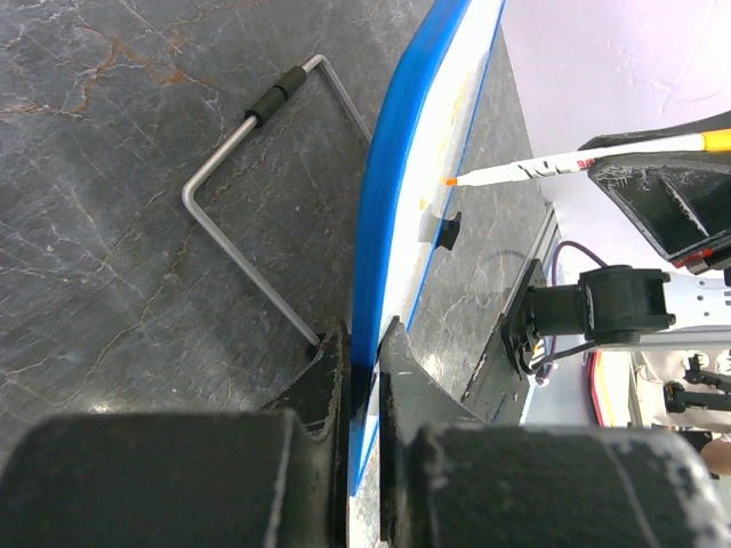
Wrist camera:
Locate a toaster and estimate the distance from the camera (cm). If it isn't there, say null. null
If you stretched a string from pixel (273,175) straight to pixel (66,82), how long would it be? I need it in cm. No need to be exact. approx. 10 cm
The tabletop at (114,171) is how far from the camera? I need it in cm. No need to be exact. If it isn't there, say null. approx. 17 cm
